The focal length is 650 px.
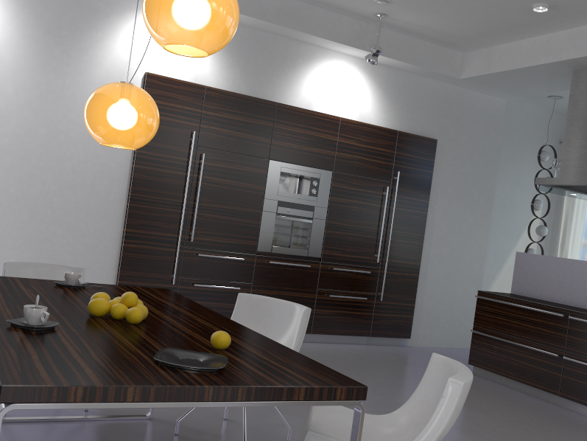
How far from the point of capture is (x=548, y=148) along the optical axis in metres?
10.1

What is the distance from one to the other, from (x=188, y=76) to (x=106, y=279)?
212 centimetres

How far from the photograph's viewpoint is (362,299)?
7.48m

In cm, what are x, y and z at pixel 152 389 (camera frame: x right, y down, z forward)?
(-39, 47, 179)

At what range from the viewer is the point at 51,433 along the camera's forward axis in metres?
3.42

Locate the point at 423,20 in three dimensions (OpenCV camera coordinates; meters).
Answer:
(1.32, -2.03, 6.69)

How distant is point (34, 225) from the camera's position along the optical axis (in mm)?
5749

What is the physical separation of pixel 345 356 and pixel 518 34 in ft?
12.3

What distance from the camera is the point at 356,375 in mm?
5886

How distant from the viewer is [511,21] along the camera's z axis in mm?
6395

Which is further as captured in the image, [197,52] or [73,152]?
[73,152]

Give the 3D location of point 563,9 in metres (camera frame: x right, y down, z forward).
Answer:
(2.42, -1.89, 5.95)

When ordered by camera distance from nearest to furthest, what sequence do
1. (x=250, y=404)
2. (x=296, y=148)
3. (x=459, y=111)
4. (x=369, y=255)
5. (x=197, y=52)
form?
(x=250, y=404), (x=197, y=52), (x=296, y=148), (x=369, y=255), (x=459, y=111)

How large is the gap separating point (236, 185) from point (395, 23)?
7.86 ft

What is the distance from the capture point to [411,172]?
25.3 ft

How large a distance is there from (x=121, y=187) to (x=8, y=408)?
466 centimetres

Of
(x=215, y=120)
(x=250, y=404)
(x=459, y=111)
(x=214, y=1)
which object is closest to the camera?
(x=250, y=404)

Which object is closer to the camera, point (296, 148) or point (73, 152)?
point (73, 152)

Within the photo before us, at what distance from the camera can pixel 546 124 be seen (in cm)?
1009

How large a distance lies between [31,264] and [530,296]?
16.1 ft

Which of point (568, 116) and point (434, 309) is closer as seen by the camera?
point (568, 116)

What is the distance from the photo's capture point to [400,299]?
25.4ft

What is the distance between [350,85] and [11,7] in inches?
139
